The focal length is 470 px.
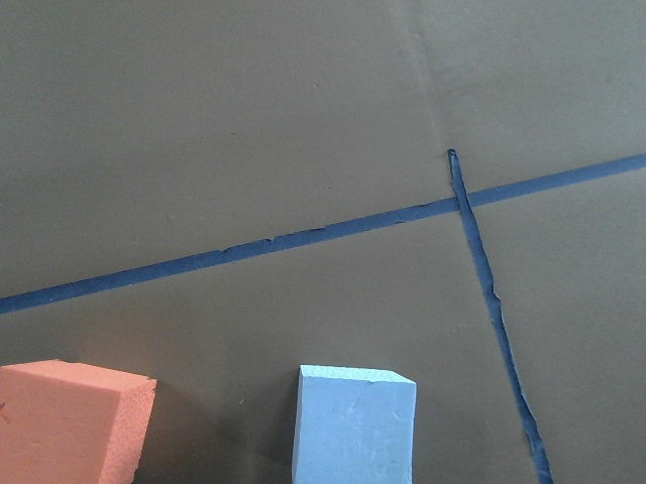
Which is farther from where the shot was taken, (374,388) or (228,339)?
(228,339)

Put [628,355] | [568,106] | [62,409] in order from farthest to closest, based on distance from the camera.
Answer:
[568,106]
[628,355]
[62,409]

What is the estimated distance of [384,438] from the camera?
23.4cm

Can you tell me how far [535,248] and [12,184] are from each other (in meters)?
0.350

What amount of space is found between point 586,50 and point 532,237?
0.496ft

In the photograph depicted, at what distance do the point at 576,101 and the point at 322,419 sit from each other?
28.6 centimetres

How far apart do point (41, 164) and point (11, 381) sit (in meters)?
0.147

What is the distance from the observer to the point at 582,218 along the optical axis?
0.325 meters

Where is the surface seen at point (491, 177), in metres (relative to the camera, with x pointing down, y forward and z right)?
(-0.046, 0.326, 0.116)

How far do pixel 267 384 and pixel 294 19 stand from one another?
25.3 centimetres

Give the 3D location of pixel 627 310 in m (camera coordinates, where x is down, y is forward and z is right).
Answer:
(0.044, 0.317, 0.205)

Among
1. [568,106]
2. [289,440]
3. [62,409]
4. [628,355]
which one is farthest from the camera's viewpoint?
[568,106]

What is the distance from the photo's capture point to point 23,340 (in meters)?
0.289

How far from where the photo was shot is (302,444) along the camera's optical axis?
9.09 inches

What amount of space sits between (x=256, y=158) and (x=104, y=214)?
106 millimetres

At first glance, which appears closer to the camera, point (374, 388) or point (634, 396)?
point (374, 388)

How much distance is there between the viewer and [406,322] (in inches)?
12.06

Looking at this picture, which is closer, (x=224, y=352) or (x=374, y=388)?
(x=374, y=388)

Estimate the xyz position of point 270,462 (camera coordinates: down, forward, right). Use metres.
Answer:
(0.133, 0.286, -0.033)

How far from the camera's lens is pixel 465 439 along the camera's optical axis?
296mm

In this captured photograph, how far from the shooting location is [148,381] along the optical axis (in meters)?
0.272

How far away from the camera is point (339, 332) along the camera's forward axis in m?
0.302

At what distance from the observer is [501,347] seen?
1.008ft
